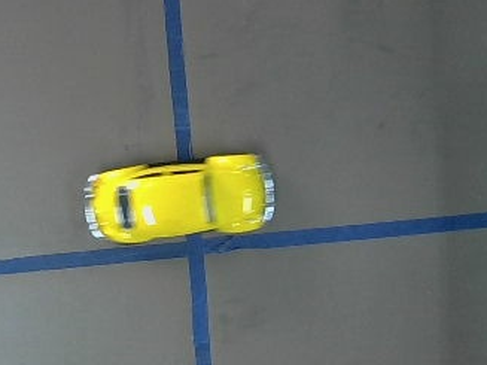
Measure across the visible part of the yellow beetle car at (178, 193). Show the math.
Physical span ~ 4.2 cm
Endpoints: (176, 164), (182, 234)
Apparent span = sqrt((182 - 176)**2 + (234 - 164)**2) = 70 px
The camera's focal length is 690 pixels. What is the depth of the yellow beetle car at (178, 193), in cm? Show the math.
Depth = focal length * physical span / apparent span = 690 * 4.2 / 70 = 41.4 cm
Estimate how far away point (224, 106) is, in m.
0.433
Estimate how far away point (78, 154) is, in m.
0.434
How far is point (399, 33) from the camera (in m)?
0.429
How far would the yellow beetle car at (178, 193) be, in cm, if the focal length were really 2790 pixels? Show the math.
Depth = focal length * physical span / apparent span = 2790 * 4.2 / 70 = 167.4 cm
